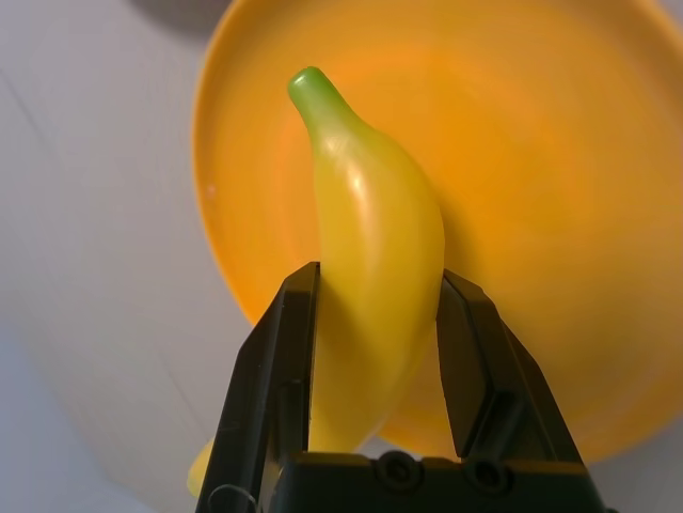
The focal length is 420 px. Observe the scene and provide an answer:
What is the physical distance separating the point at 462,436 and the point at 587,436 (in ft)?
0.29

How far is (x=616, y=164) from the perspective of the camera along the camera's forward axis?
11.5 cm

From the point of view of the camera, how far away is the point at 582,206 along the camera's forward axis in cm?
12.5

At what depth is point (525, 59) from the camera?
0.12 m

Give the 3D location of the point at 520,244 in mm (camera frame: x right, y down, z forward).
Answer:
(60, -5, 142)

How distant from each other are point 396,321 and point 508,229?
2.42 inches

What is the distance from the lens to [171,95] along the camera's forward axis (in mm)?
210

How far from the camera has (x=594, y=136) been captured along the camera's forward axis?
116mm

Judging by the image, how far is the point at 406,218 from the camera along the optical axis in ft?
0.34

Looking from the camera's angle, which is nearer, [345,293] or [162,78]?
[345,293]

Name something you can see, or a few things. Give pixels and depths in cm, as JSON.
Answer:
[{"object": "yellow banana", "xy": [372, 247], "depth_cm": 10.4}]

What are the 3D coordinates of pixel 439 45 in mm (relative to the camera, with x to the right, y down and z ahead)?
(30, -65, 127)

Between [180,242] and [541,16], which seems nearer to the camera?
[541,16]

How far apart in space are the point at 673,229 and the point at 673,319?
0.03 m

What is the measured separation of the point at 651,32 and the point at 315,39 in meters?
0.10

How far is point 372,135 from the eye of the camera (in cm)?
10.6

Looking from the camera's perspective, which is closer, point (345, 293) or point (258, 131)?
point (345, 293)

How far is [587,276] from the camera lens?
0.13m
